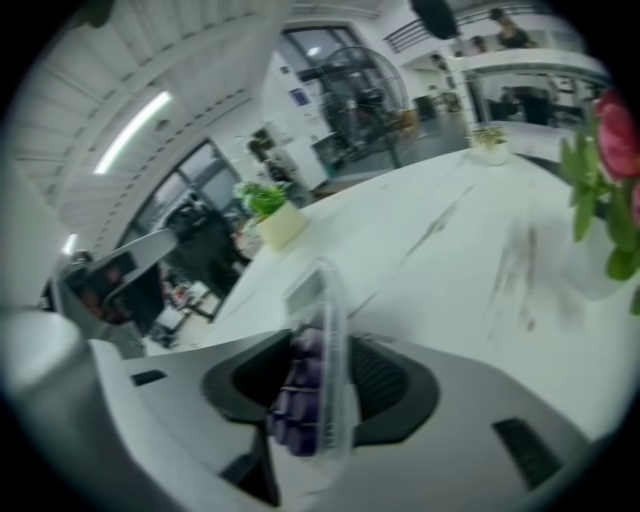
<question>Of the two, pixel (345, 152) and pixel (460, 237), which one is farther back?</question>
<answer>Pixel (345, 152).</answer>
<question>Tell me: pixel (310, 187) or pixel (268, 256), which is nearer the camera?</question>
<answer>Pixel (268, 256).</answer>
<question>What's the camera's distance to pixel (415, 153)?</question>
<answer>About 5.3 ft.</answer>
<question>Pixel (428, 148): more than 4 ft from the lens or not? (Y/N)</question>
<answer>Y.</answer>
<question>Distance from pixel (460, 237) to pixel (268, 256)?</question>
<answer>About 1.2 ft.</answer>
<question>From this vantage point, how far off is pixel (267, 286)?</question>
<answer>About 0.9 ft.</answer>
